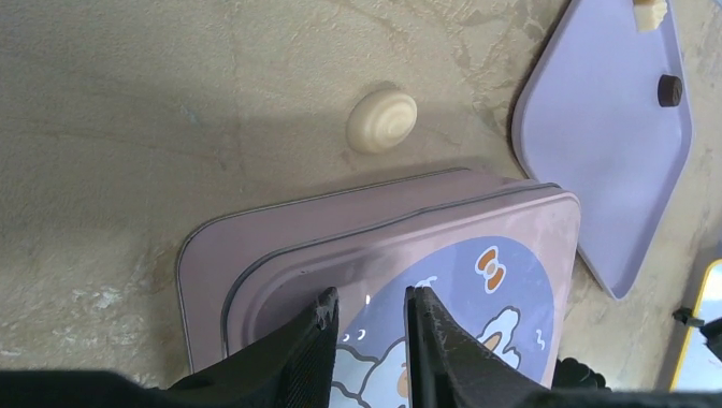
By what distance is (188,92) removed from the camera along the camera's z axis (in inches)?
6.68

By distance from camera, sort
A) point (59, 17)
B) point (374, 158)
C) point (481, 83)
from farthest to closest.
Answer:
point (481, 83) > point (374, 158) > point (59, 17)

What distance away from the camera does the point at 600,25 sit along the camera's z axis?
1.089 feet

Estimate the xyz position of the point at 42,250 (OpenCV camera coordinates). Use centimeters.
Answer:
(-9.9, 1.5, 15.3)

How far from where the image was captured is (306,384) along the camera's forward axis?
0.093m

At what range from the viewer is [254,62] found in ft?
0.596

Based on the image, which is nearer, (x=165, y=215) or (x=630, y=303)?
(x=165, y=215)

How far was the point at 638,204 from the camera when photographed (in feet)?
1.492

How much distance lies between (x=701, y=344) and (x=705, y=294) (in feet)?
0.251

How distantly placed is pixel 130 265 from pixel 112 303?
1.4 centimetres

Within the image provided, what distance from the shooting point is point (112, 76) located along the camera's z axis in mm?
155

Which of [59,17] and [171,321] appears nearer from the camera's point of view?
[59,17]

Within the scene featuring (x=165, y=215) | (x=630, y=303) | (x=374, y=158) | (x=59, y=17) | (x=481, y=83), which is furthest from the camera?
(x=630, y=303)

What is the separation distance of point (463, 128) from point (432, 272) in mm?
115

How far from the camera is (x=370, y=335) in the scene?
0.166 m

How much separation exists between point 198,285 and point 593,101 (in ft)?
1.056

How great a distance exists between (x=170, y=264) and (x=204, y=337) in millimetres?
33

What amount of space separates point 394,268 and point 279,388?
0.093 meters

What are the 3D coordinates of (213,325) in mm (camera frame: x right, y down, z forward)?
(-47, 39, 151)

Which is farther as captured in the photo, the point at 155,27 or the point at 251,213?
the point at 251,213

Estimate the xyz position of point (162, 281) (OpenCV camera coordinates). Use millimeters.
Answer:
(-73, 29, 178)

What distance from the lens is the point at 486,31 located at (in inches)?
10.19

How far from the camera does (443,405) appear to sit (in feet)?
0.228
